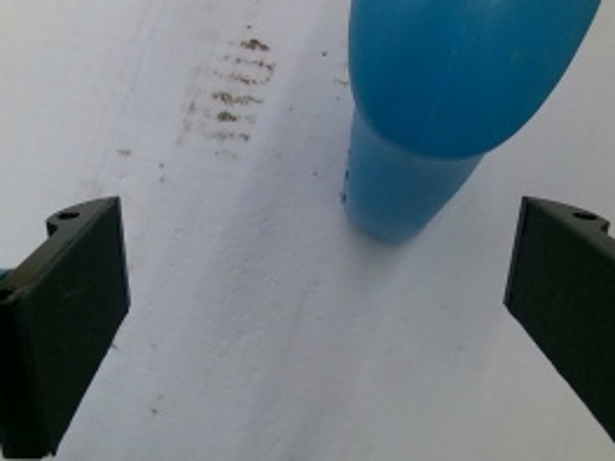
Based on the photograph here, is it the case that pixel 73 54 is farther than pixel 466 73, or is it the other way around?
pixel 73 54

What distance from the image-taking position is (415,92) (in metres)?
0.109

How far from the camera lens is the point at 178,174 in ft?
0.900

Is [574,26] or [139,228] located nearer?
[574,26]

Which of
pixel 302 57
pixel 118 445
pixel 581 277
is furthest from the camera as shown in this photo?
pixel 302 57

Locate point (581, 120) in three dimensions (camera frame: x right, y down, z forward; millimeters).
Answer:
(140, -57, 268)

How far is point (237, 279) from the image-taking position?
0.861ft

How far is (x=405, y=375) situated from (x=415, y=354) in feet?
0.036

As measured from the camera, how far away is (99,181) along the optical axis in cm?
27.7

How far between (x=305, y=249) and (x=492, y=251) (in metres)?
0.093

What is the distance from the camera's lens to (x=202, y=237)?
26.7 centimetres

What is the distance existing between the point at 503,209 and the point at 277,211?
0.115 m

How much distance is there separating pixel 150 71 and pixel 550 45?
9.36 inches

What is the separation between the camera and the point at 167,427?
251mm

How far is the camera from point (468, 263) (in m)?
0.258

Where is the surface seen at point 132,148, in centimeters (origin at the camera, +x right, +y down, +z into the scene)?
(-9.9, -4.6, 27.9)

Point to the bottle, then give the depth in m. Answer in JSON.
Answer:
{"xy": [461, 64], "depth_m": 0.103}

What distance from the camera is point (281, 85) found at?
0.280m
